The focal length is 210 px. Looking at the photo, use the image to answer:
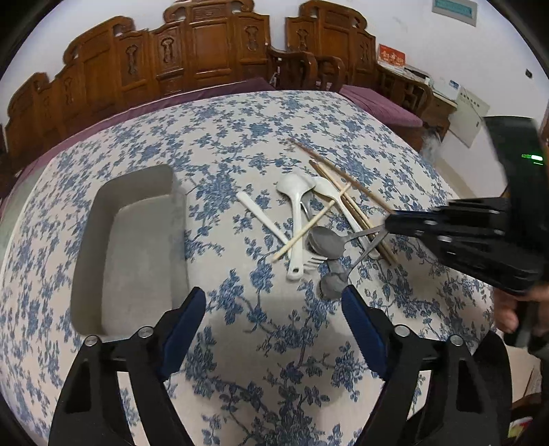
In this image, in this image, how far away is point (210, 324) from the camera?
7.22 inches

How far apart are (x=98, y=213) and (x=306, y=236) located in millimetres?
276

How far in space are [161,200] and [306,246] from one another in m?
0.210

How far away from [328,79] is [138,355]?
3.428ft

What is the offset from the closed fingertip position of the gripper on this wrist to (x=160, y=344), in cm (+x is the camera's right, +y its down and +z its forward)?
(-4.3, 0.8, -6.6)

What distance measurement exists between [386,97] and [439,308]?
4.940 feet

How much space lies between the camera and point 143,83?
0.798m

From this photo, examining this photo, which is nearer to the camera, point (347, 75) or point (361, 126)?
point (361, 126)

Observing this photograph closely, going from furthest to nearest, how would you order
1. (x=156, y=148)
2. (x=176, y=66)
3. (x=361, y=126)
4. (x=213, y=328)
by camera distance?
(x=176, y=66), (x=361, y=126), (x=156, y=148), (x=213, y=328)

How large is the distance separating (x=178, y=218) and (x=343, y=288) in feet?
0.636

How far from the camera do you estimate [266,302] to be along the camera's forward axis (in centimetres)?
20.1

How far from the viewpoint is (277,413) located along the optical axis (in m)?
0.136

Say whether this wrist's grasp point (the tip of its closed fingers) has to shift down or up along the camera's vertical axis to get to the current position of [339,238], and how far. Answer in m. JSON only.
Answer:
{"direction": "up", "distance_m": 0.029}

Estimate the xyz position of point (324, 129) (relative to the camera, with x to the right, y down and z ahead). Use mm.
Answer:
(112, -231, 419)

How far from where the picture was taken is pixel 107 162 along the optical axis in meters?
0.336

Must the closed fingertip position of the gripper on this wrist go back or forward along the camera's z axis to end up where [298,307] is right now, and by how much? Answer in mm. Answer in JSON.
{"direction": "forward", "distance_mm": 68}

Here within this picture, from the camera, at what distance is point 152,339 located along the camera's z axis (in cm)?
6.5

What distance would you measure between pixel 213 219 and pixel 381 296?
0.219 meters

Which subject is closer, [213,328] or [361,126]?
[213,328]

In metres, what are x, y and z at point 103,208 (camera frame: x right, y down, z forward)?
(-0.235, -0.034, 0.220)

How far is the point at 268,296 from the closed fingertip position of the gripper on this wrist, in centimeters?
7.9

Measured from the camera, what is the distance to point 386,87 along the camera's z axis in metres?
1.073

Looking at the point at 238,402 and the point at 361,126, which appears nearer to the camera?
the point at 238,402

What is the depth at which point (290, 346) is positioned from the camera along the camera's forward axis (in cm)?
17.5

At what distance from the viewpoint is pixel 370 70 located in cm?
108.3

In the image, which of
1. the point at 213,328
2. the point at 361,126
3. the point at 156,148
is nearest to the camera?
the point at 213,328

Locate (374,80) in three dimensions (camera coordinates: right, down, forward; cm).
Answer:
(75.2, -114.4, 113.0)
